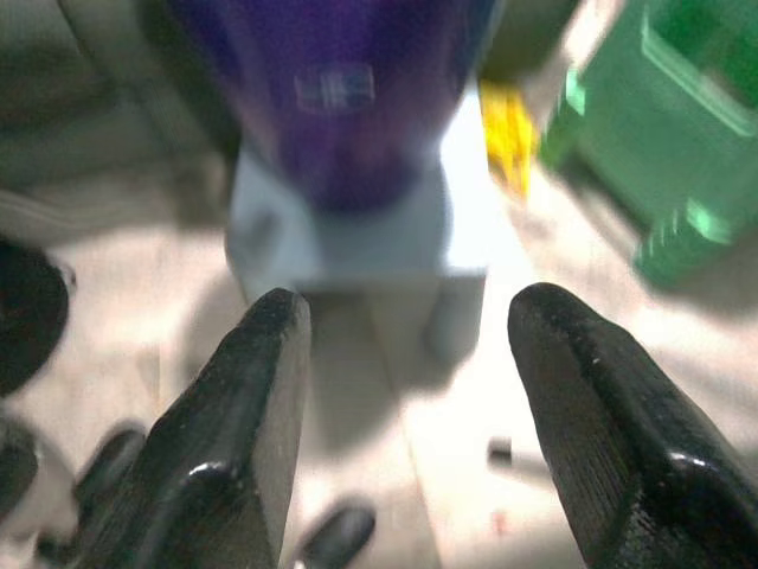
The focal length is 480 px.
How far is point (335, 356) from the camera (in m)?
0.79
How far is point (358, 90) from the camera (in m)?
0.31
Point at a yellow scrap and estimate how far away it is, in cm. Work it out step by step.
Pixel: (508, 127)
Edge pixels: (505, 86), (519, 198)
Apparent size = √((519 - 505)² + (198 - 86)²) = 113 px
True size ≈ 21.1 cm
Depth = focal length × true size / apparent size = 480 × 21.1 / 113 = 89.6 cm
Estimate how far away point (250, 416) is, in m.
0.06
